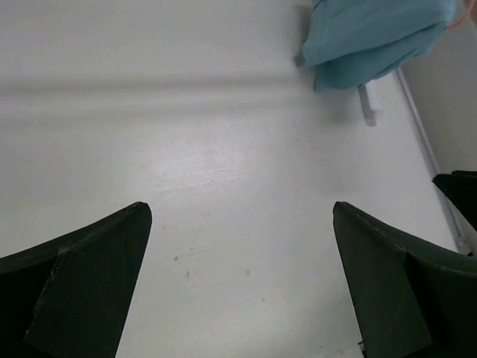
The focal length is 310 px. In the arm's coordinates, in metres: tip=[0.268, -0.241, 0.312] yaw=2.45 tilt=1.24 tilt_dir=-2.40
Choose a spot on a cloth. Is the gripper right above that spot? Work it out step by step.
Cloth: at (370, 27)
Spot straight below the gripper: (165, 252)
Gap right in the picture: about 0.259 m
Gap up in the picture: about 0.330 m
Picture right, in the arm's axes = (cos(yaw), sin(yaw)) = (cos(2.45), sin(2.45)) = (-0.770, 0.638)
Picture up, in the arm's axes = (-sin(yaw), cos(yaw)) = (-0.638, -0.770)
Move = gap right * picture right + gap up * picture up = 0.259 * (-0.770, 0.638) + 0.330 * (-0.638, -0.770) = (-0.410, -0.089) m
Goal = tip + move = (0.268, -0.241) + (-0.410, -0.089) = (-0.142, -0.330) m
Length of the move = sqrt((-0.410)^2 + (-0.089)^2) = 0.420 m
Lined up (within 0.02 m)? 0.420 >= 0.02, so no
